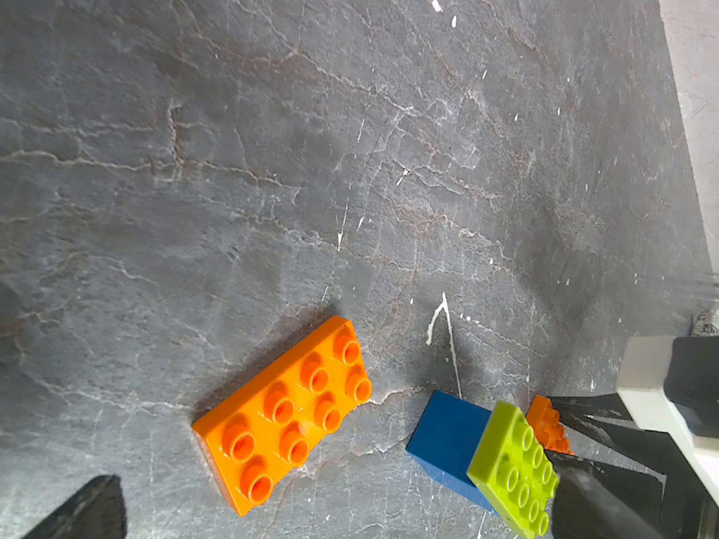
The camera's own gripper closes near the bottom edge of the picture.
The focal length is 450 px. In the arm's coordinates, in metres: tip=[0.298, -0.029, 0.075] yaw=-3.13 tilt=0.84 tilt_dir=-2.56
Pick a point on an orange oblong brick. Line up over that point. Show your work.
Orange oblong brick: at (261, 433)
Going straight down, the gripper lands at: (214, 423)
Error right in the picture ≈ 0.015 m
Error up in the picture ≈ -0.006 m
Picture right, in the arm's axes = (cos(yaw), sin(yaw)) = (cos(-3.13), sin(-3.13)) = (-1.000, -0.012)
Picture up, in the arm's axes = (-sin(yaw), cos(yaw)) = (0.012, -1.000)
Move = error right × picture right + error up × picture up = 0.015 × (-1.000, -0.012) + (-0.006) × (0.012, -1.000) = (-0.015, 0.006) m
New position = tip + move = (0.298, -0.029) + (-0.015, 0.006) = (0.283, -0.023) m
Distance to move = √((-0.015)² + 0.006²) = 0.016 m
Lined up already (within 0.02 m)? 0.016 < 0.02, so yes
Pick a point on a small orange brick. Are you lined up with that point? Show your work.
Small orange brick: at (550, 416)
Going straight down, the gripper lands at: (214, 423)
Error right in the picture ≈ 0.238 m
Error up in the picture ≈ -0.064 m
Picture right, in the arm's axes = (cos(yaw), sin(yaw)) = (cos(-3.13), sin(-3.13)) = (-1.000, -0.012)
Picture up, in the arm's axes = (-sin(yaw), cos(yaw)) = (0.012, -1.000)
Move = error right × picture right + error up × picture up = 0.238 × (-1.000, -0.012) + (-0.064) × (0.012, -1.000) = (-0.239, 0.061) m
New position = tip + move = (0.298, -0.029) + (-0.239, 0.061) = (0.059, 0.032) m
Distance to move = √((-0.239)² + 0.061²) = 0.247 m
Lined up (within 0.02 m)? 0.247 ≥ 0.02, so no
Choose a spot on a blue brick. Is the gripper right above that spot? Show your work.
Blue brick: at (453, 422)
Going straight down, the gripper lands at: (214, 423)
Error right in the picture ≈ 0.116 m
Error up in the picture ≈ -0.030 m
Picture right, in the arm's axes = (cos(yaw), sin(yaw)) = (cos(-3.13), sin(-3.13)) = (-1.000, -0.012)
Picture up, in the arm's axes = (-sin(yaw), cos(yaw)) = (0.012, -1.000)
Move = error right × picture right + error up × picture up = 0.116 × (-1.000, -0.012) + (-0.030) × (0.012, -1.000) = (-0.116, 0.029) m
New position = tip + move = (0.298, -0.029) + (-0.116, 0.029) = (0.182, 0.000) m
Distance to move = √((-0.116)² + 0.029²) = 0.120 m
Lined up (within 0.02 m)? 0.120 ≥ 0.02, so no
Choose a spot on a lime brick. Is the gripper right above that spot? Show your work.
Lime brick: at (510, 470)
Going straight down, the gripper lands at: (214, 423)
Error right in the picture ≈ 0.106 m
Error up in the picture ≈ -0.035 m
Picture right, in the arm's axes = (cos(yaw), sin(yaw)) = (cos(-3.13), sin(-3.13)) = (-1.000, -0.012)
Picture up, in the arm's axes = (-sin(yaw), cos(yaw)) = (0.012, -1.000)
Move = error right × picture right + error up × picture up = 0.106 × (-1.000, -0.012) + (-0.035) × (0.012, -1.000) = (-0.106, 0.034) m
New position = tip + move = (0.298, -0.029) + (-0.106, 0.034) = (0.192, 0.005) m
Distance to move = √((-0.106)² + 0.034²) = 0.111 m
Lined up (within 0.02 m)? 0.111 ≥ 0.02, so no
